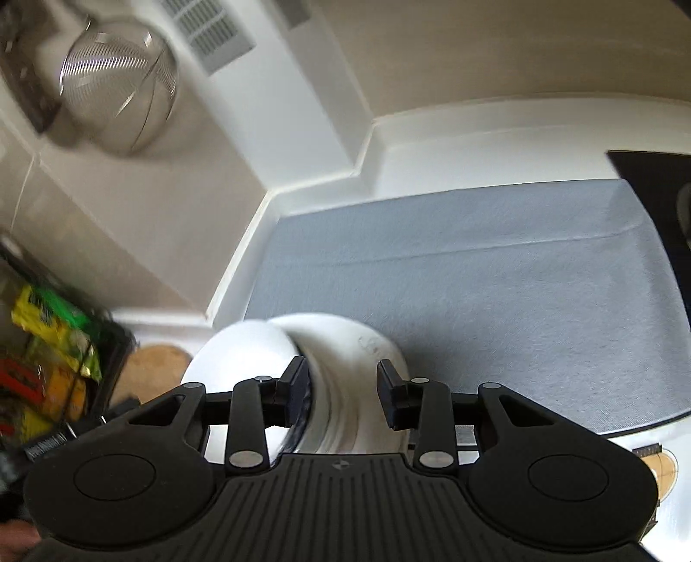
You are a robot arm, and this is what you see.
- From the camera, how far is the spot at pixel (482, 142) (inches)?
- It's 16.9 inches away.
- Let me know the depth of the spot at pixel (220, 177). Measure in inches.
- Depth: 15.7 inches.
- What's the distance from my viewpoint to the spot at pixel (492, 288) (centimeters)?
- The depth is 29.6 centimeters.
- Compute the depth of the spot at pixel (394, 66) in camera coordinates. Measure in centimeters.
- 40.1 centimeters or so.
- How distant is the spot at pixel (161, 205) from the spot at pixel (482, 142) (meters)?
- Somewhere around 0.458 meters.
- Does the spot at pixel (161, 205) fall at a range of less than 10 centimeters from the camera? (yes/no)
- No
